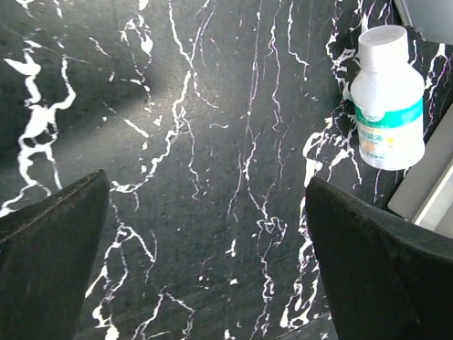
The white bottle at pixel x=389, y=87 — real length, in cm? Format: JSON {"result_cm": 10.3}
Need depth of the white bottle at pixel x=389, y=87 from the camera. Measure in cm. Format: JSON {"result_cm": 23.0}
